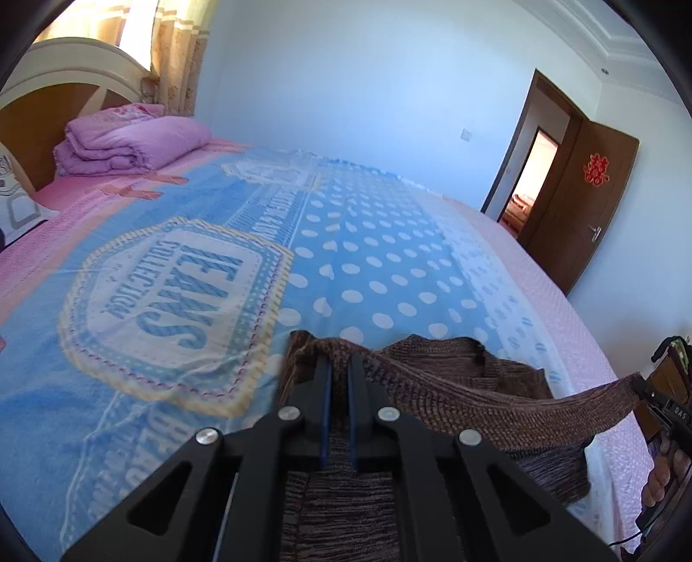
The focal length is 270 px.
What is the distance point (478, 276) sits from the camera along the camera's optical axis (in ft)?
1.821

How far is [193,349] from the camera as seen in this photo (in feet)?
0.790

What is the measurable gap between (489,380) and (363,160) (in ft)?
6.541

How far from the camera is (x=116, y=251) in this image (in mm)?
302

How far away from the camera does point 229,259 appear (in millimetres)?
362

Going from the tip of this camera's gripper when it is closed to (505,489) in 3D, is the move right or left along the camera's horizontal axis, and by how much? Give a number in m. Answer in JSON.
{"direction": "right", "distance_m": 0.044}

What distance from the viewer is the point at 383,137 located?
5.845 feet

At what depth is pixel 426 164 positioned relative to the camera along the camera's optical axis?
6.234 feet

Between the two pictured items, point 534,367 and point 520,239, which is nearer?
point 534,367

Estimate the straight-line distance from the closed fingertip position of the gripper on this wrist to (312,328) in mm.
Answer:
187

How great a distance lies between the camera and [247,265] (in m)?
0.363

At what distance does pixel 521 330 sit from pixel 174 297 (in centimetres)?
59.4

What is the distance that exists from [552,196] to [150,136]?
10.427 ft

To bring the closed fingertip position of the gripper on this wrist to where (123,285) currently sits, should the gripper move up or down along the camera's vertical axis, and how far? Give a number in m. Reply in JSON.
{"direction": "up", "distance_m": 0.048}

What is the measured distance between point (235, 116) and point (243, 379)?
7.165ft

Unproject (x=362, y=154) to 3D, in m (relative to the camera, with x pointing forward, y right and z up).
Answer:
(1.876, 0.193, 1.103)

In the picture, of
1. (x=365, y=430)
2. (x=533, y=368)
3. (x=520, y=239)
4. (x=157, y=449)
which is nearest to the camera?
(x=365, y=430)

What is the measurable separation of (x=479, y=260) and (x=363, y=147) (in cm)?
160.9

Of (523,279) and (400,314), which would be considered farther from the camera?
(523,279)

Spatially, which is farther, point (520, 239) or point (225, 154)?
point (520, 239)

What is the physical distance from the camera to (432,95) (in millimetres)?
1534

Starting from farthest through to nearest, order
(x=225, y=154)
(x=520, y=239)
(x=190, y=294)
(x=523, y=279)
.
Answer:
(x=520, y=239)
(x=225, y=154)
(x=523, y=279)
(x=190, y=294)

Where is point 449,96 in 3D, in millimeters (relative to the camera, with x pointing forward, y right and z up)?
(1515, 881, 1571)

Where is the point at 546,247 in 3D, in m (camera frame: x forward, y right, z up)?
(2.035, 2.107, 0.480)

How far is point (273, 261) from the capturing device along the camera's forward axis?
15.23 inches

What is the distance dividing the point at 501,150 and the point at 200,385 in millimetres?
2566

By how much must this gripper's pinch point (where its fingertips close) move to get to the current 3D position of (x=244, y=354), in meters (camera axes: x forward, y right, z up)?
(0.126, -0.096, -0.027)
